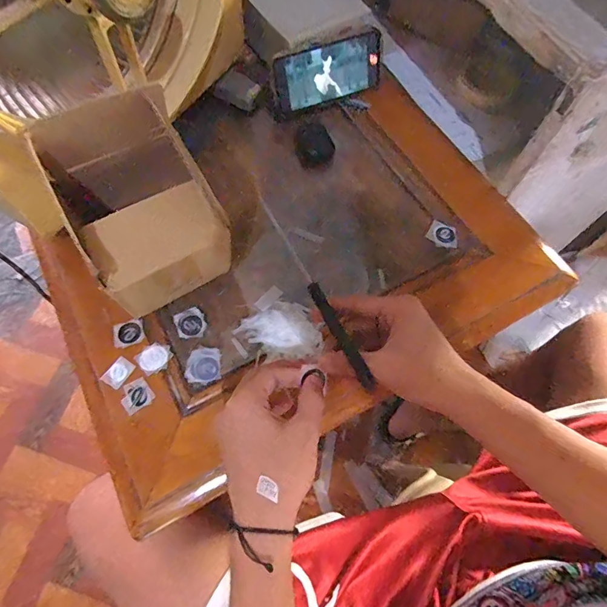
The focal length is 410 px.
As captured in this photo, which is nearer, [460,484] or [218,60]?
[460,484]

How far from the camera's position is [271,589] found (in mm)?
283

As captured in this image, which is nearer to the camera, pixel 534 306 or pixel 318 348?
pixel 318 348

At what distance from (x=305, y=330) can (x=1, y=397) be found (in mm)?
889

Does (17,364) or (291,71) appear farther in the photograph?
(17,364)

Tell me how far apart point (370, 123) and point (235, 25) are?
0.225 meters

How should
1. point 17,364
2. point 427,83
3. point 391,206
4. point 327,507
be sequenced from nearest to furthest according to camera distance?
point 391,206 → point 427,83 → point 327,507 → point 17,364

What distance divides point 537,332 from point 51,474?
4.121ft

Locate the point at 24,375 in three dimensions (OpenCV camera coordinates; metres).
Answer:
(-0.724, 0.186, 1.064)

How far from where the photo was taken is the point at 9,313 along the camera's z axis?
109.2 centimetres

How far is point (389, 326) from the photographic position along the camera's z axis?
36.0cm

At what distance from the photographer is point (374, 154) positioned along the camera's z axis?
59.1 cm

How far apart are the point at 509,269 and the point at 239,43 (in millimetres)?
463

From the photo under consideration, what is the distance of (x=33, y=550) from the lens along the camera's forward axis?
0.879m

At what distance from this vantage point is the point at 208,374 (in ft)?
1.445

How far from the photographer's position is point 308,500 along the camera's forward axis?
921 millimetres

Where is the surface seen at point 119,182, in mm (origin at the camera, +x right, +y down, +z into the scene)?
(-185, -122, 412)

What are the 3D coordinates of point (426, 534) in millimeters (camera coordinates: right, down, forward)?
(134, 250, 444)

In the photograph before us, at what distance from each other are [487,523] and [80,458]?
3.020 feet

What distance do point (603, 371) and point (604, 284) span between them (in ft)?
2.184

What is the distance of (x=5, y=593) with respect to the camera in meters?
0.838

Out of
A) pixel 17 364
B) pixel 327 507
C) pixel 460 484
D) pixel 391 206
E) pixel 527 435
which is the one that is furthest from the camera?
pixel 17 364

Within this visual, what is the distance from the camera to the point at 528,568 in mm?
373
